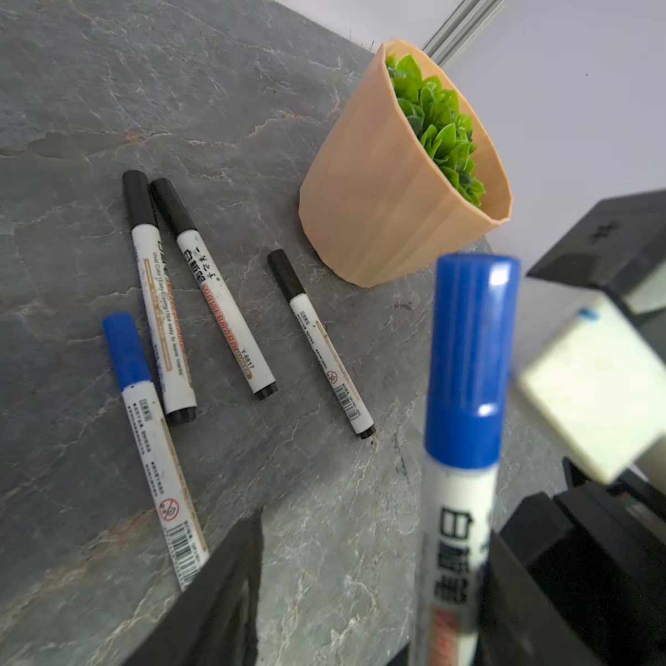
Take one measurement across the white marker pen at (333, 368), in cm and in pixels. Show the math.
Actual size ≈ 13.7 cm
Opposite edges: (272, 251), (369, 436)
Size in the image = √((369 - 272)² + (436 - 251)²) = 209 px
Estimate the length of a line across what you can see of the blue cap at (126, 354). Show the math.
Actual size ≈ 3.4 cm
Opposite edges: (115, 313), (135, 383)
Size in the image = √((135 - 115)² + (383 - 313)²) = 73 px
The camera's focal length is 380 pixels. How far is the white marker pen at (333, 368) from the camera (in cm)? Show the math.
Depth = focal length · actual size / size in the image = 380 · 13.7 / 209 = 24.9 cm
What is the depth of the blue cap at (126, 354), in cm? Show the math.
Depth = focal length · actual size / size in the image = 380 · 3.4 / 73 = 17.7 cm
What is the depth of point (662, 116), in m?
0.468
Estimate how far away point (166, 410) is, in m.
0.182
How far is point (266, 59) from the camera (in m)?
0.359
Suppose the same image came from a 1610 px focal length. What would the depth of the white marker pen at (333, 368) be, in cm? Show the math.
Depth = focal length · actual size / size in the image = 1610 · 13.7 / 209 = 105.5 cm
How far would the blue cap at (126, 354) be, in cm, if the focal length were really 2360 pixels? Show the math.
Depth = focal length · actual size / size in the image = 2360 · 3.4 / 73 = 109.9 cm
